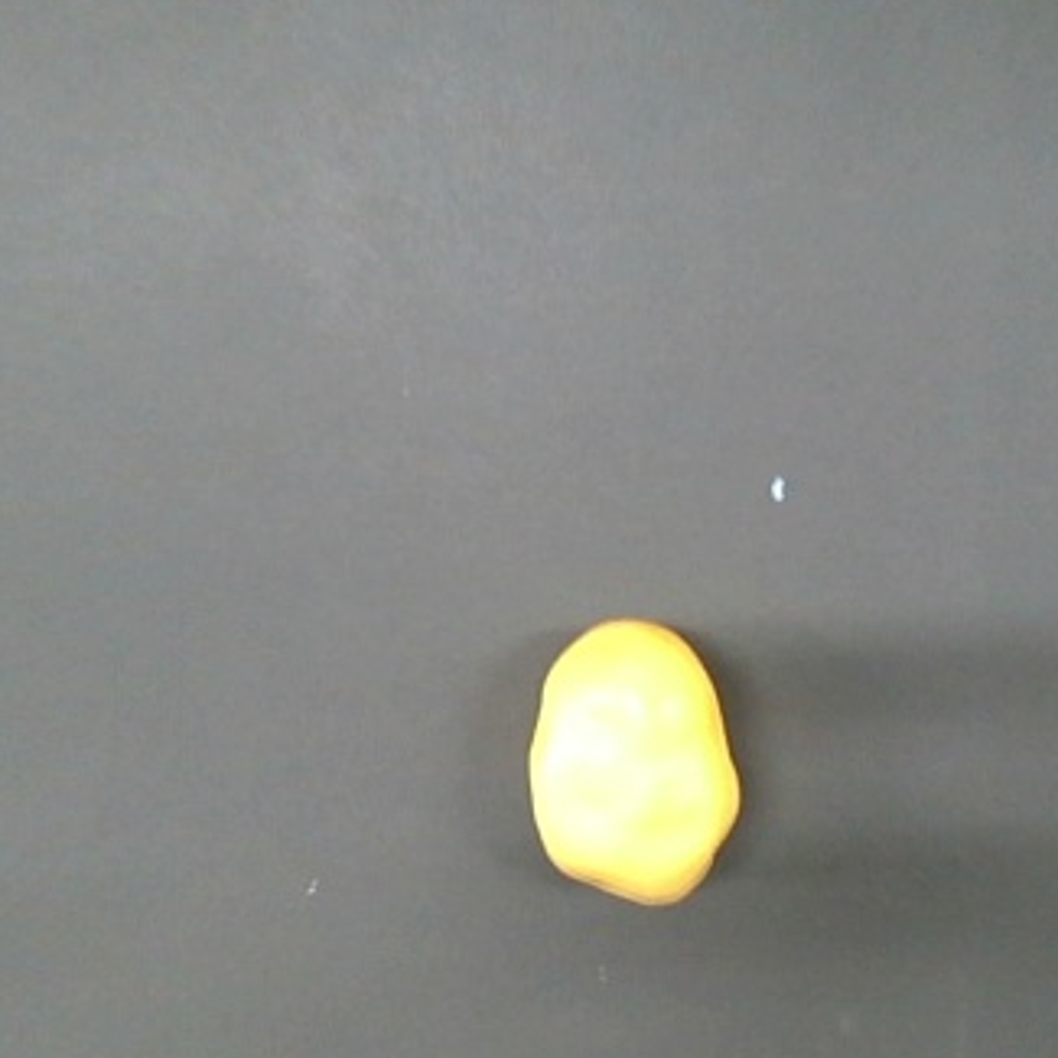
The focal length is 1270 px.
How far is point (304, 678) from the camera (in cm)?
44.4
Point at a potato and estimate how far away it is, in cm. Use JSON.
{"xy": [633, 763], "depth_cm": 39.6}
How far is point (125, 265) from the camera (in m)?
0.411
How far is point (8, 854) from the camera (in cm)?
46.1
